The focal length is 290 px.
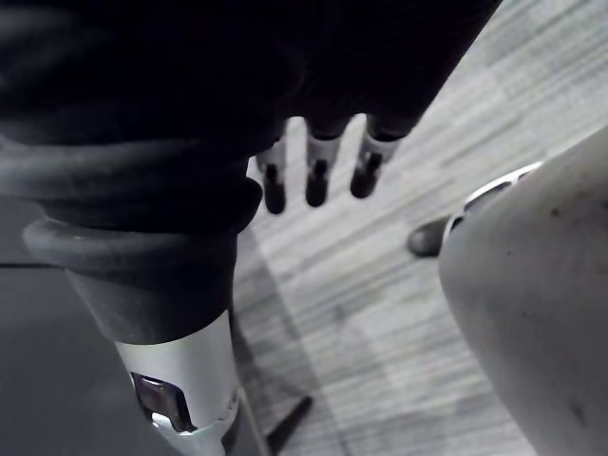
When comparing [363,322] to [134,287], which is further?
[363,322]

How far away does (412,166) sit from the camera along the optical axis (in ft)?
1.761

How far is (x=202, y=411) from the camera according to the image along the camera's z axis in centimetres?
7.6

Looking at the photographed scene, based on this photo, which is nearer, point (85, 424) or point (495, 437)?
point (85, 424)

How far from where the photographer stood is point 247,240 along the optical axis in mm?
688

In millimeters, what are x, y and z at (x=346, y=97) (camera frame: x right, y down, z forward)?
(14, -38, 79)

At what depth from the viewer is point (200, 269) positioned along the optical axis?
0.062 metres

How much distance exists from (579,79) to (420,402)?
595mm

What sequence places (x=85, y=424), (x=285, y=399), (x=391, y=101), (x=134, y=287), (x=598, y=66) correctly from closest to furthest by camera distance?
(x=134, y=287), (x=391, y=101), (x=85, y=424), (x=598, y=66), (x=285, y=399)

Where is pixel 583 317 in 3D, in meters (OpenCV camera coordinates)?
(0.100, 0.028, 0.099)

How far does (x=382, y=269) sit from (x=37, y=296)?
50.4 centimetres

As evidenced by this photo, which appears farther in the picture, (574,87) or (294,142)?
(294,142)

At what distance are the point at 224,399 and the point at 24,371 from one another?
27.8 centimetres

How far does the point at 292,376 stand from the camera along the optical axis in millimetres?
640

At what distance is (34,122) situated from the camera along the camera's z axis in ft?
0.124

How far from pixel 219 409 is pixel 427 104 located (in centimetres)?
11.7

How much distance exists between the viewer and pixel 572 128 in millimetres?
444

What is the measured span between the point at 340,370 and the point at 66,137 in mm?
637

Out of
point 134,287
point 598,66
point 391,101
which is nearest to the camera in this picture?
point 134,287

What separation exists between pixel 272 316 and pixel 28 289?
45.2 cm

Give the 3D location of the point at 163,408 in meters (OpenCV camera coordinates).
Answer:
(-0.031, 0.041, 0.069)

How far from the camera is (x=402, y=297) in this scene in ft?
1.793

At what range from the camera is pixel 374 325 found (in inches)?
22.34
